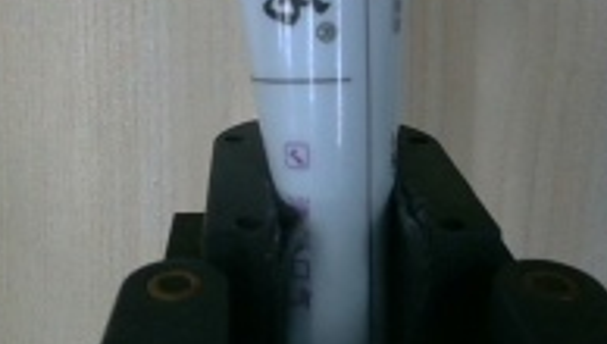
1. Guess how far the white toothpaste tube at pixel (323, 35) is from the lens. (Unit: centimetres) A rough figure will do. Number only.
6
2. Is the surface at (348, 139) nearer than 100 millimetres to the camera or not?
yep
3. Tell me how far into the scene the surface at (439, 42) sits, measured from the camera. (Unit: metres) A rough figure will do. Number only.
0.15
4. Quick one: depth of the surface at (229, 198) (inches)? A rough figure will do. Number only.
3
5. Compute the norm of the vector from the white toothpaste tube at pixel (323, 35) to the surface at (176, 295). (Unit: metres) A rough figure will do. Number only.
0.03
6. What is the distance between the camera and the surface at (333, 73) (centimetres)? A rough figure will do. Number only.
7
